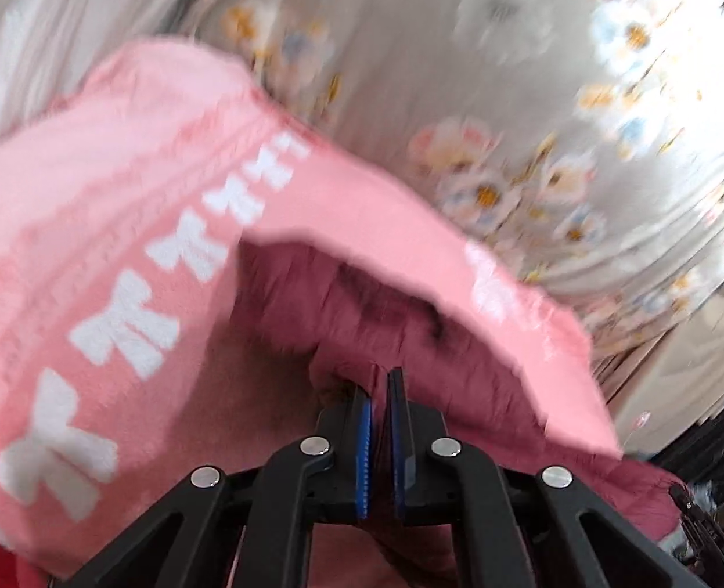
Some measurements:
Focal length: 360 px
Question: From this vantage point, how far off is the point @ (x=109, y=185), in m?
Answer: 0.380

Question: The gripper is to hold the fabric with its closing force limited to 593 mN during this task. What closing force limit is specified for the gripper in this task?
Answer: 593 mN

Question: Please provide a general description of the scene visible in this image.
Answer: A black gripper is closed around a dark maroon cloth in front of a large pink fabric decorated with white bow shapes. Behind the pink fabric is a pale grey cloth with a floral pattern. The image is somewhat blurred in places.

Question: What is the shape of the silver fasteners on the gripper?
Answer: The silver fasteners are round.

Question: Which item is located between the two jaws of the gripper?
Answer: The maroon cloth

